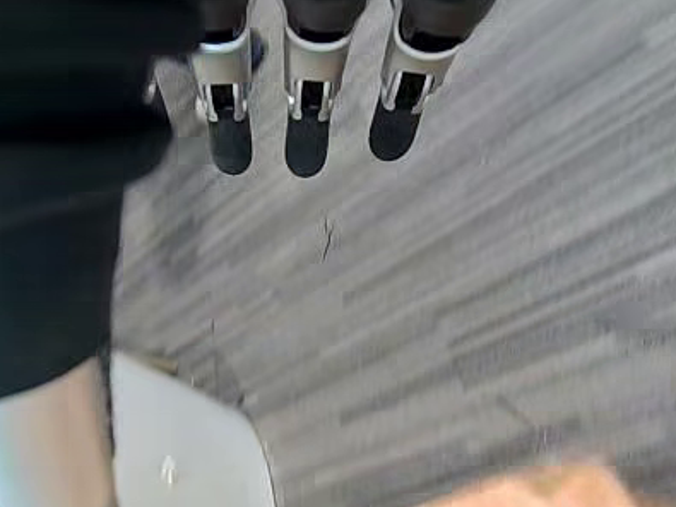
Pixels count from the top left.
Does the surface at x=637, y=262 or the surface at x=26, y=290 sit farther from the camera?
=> the surface at x=637, y=262
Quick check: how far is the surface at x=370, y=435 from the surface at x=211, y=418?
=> 11.5 inches
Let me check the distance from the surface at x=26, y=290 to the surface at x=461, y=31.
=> 4.0 inches
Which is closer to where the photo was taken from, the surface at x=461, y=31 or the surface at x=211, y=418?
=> the surface at x=461, y=31
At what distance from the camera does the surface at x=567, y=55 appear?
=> 37.2 inches
